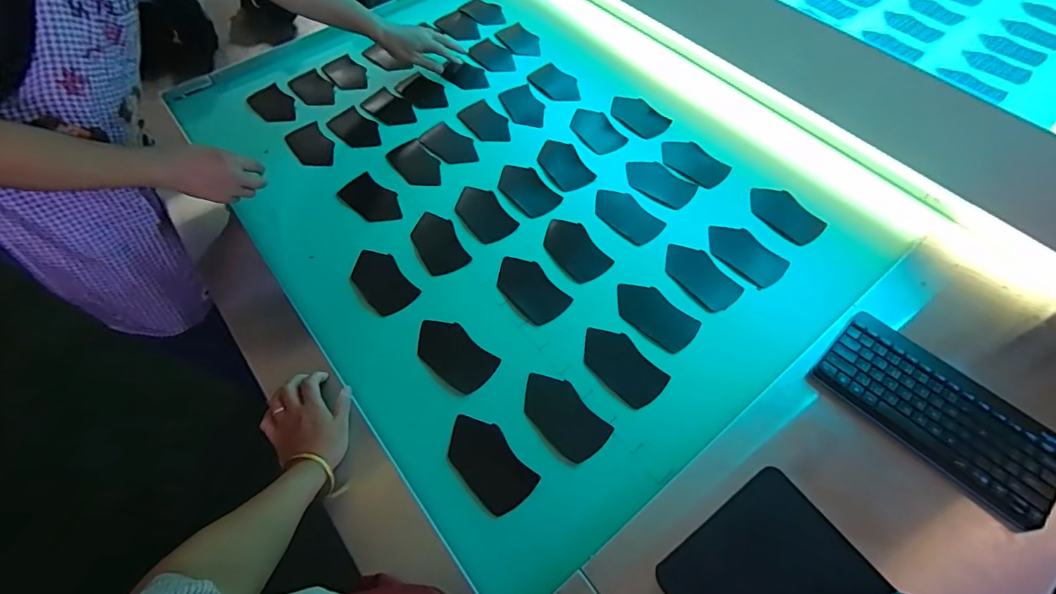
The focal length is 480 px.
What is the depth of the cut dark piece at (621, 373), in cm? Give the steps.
Opposite edges: (586, 331), (656, 397)
Physical size ≈ 14.3 cm
Apparent size = √((656 − 586)² + (397 − 331)²) = 96 px
Depth = focal length × physical size / apparent size = 480 × 14.3 / 96 = 71.5 cm
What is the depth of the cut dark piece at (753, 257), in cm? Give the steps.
Opposite edges: (709, 227), (779, 279)
Physical size ≈ 14.9 cm
Apparent size = √((779 − 709)² + (279 − 227)²) = 87 px
Depth = focal length × physical size / apparent size = 480 × 14.9 / 87 = 82.2 cm
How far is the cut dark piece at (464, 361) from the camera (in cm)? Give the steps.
Opposite edges: (421, 323), (488, 380)
Physical size ≈ 13.3 cm
Apparent size = √((488 − 421)² + (380 − 323)²) = 88 px
Depth = focal length × physical size / apparent size = 480 × 13.3 / 88 = 72.5 cm
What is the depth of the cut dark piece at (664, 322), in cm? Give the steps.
Opposite edges: (617, 287), (690, 342)
Physical size ≈ 14.6 cm
Apparent size = √((690 − 617)² + (342 − 287)²) = 91 px
Depth = focal length × physical size / apparent size = 480 × 14.6 / 91 = 77.0 cm
